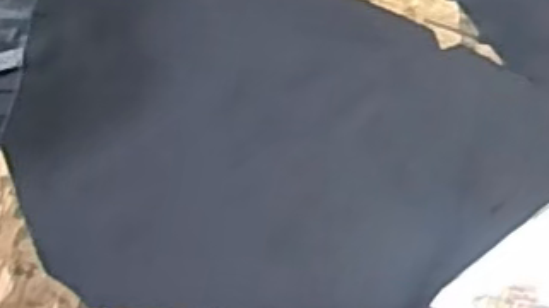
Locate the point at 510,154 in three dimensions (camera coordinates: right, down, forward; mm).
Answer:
(104, 0, 422)

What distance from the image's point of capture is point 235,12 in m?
0.454

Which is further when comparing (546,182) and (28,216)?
(28,216)

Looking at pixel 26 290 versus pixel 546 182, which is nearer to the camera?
pixel 546 182

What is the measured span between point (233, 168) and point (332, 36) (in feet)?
0.249

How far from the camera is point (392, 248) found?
0.429 m

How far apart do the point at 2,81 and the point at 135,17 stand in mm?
65

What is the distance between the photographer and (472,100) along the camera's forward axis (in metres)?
0.431

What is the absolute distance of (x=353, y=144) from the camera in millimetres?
443

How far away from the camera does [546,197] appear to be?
0.415 meters

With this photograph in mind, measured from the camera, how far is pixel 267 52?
0.452m

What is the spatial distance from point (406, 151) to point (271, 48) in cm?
7.9

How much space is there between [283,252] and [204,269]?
0.118 feet

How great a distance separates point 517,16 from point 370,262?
130mm

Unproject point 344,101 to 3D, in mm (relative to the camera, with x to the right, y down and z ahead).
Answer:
(32, -24, 447)

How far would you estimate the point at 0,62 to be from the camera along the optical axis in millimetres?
445

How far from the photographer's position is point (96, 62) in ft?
1.464

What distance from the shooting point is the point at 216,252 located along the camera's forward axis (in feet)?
1.461

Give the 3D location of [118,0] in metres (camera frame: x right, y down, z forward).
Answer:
(-0.069, -0.068, 0.449)

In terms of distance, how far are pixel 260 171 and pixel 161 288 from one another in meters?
0.068
